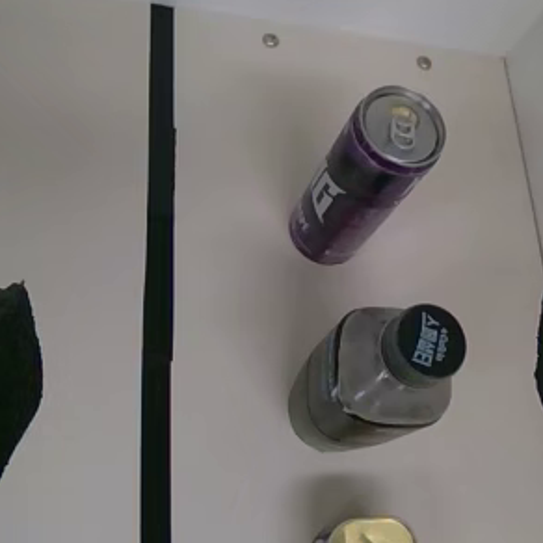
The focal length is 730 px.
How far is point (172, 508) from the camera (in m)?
0.447
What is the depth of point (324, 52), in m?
0.623
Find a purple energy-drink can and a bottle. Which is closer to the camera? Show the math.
Purple energy-drink can: at (387, 145), depth ≈ 41.7 cm
Bottle: at (374, 382), depth ≈ 37.8 cm
Compare the depths: 37.8 < 41.7
Closer: bottle
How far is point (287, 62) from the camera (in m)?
0.605
